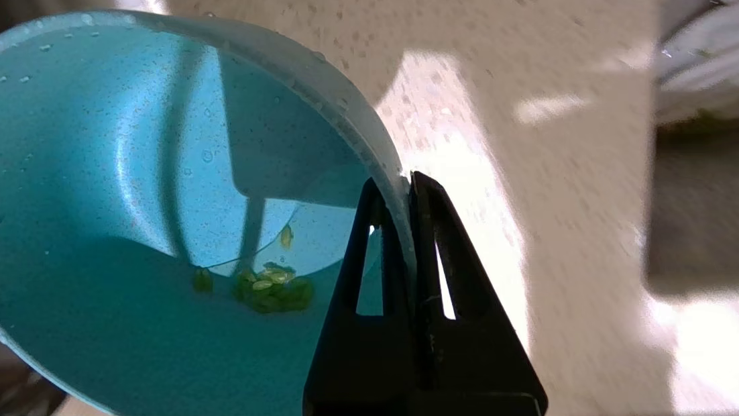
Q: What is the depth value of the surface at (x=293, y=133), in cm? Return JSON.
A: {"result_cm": 15.1}
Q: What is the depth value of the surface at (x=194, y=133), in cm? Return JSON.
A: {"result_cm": 15.5}
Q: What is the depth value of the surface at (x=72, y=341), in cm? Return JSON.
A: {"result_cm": 14.7}
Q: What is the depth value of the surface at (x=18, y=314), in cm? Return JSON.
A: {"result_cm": 13.7}
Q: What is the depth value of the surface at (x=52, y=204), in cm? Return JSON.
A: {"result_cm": 14.4}
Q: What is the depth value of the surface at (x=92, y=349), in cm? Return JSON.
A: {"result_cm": 15.0}
